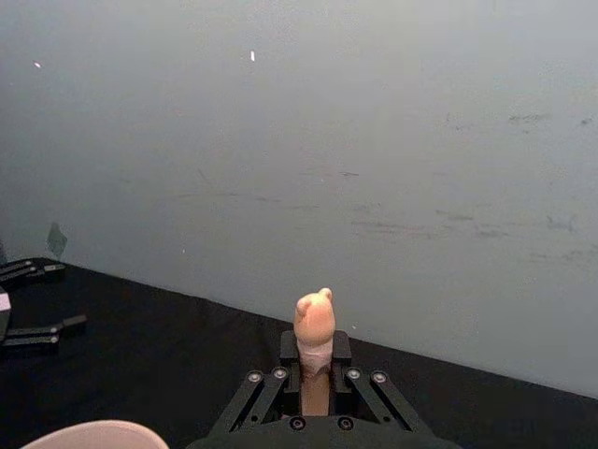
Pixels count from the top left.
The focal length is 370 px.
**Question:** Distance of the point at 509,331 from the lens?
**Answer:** about 16.4in

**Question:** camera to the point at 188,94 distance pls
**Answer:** about 20.2in

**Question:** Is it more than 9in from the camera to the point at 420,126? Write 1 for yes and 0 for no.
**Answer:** 1

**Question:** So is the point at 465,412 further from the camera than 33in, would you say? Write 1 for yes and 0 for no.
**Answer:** 0

